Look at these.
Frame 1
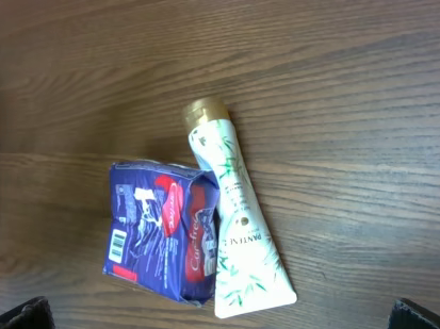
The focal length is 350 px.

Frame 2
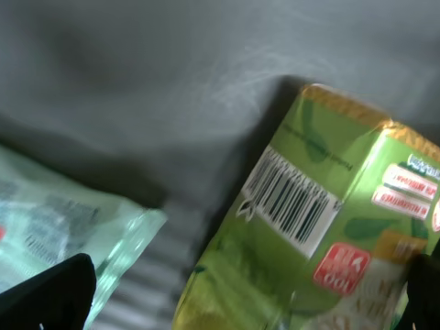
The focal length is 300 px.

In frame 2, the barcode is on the right.
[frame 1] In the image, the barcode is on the left.
